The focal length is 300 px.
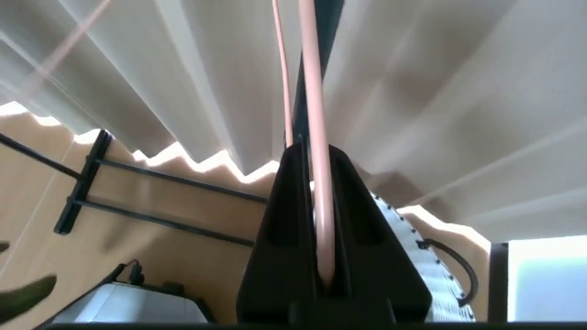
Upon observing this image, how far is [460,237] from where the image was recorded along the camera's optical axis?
110.1 cm

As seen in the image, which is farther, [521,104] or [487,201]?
[487,201]

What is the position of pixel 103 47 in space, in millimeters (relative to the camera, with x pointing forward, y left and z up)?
(510, 324, 205)

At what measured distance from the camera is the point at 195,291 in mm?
972

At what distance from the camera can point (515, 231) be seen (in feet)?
3.088

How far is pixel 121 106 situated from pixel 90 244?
0.536m

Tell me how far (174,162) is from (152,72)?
0.533m

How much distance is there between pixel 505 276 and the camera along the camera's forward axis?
0.987 metres

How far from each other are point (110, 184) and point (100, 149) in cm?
13.6

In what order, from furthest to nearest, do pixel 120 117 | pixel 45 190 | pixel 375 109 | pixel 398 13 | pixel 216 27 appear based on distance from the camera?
pixel 45 190
pixel 120 117
pixel 375 109
pixel 216 27
pixel 398 13

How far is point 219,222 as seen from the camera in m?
1.030

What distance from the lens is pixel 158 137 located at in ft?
3.038

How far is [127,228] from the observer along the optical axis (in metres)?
1.008

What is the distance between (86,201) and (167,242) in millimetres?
319

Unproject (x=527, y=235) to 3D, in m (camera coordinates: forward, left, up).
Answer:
(0.911, -0.718, -0.210)

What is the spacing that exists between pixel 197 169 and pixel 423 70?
2.717 ft

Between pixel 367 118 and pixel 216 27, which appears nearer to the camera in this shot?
pixel 216 27

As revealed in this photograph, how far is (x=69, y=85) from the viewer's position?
25.33 inches

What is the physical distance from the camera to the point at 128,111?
0.763 metres

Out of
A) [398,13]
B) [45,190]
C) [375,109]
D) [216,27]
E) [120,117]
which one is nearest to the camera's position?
[398,13]

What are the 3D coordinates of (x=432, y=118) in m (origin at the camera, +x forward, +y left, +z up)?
(0.579, -0.271, 0.092)

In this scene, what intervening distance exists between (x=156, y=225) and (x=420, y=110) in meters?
0.888

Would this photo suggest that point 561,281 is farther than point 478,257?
No
